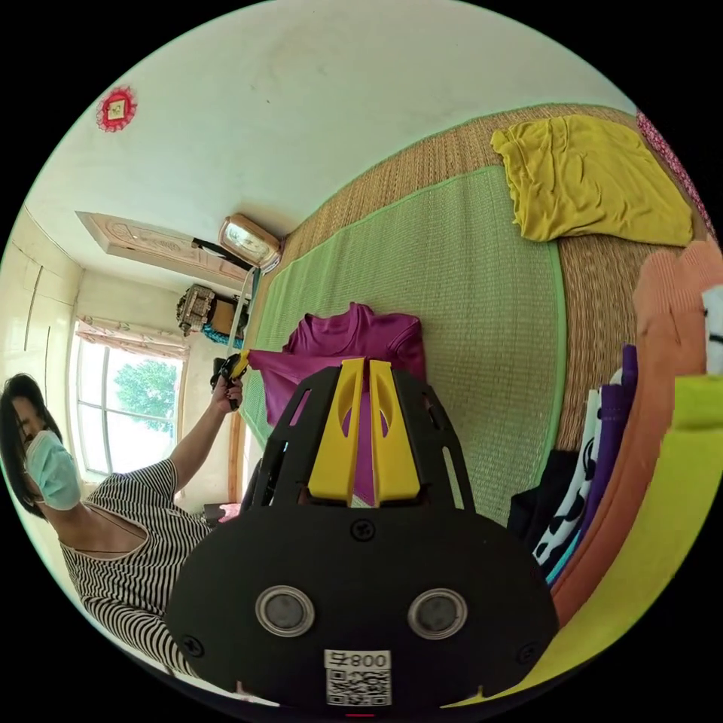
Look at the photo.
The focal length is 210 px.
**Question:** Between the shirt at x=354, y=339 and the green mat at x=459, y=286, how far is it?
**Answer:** About 23 cm

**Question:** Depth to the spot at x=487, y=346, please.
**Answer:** About 24 cm

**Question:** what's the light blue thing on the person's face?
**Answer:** It's a face mask.

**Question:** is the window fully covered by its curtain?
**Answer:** No, the curtain is only along the top and you can see outside.

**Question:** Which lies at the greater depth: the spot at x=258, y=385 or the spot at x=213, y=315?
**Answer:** The spot at x=213, y=315

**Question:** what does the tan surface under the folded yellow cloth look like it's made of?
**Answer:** It looks like woven straw or reed.

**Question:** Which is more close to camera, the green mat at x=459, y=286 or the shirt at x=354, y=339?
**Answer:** The green mat

